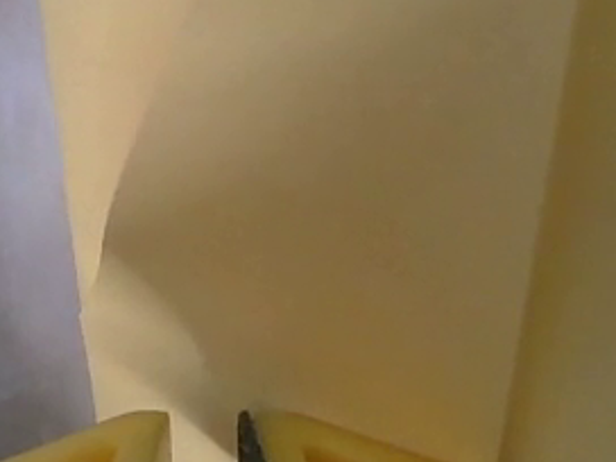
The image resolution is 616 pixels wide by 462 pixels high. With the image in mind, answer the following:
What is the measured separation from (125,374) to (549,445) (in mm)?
54

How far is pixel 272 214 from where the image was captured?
0.09 metres

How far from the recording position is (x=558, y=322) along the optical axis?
74mm

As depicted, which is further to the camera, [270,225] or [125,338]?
[125,338]

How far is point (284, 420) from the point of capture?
88mm

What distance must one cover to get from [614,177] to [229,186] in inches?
1.48

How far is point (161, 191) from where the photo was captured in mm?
97

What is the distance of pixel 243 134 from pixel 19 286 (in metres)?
0.06

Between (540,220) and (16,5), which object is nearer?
(540,220)

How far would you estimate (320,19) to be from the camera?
3.07 inches

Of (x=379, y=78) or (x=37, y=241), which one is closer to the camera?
(x=379, y=78)

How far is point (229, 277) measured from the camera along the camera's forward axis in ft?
0.31

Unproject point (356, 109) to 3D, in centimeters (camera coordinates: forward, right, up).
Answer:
(7.9, 0.4, 1.1)

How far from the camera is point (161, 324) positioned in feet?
0.34

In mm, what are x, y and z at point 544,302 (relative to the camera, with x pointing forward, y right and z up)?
(75, 19, -5)

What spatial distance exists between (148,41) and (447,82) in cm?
3.6

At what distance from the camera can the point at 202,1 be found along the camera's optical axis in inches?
3.39

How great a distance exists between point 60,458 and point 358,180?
0.119 ft

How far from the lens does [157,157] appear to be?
0.315 feet

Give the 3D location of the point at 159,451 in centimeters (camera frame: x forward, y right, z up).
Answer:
(8.4, -1.4, -2.0)
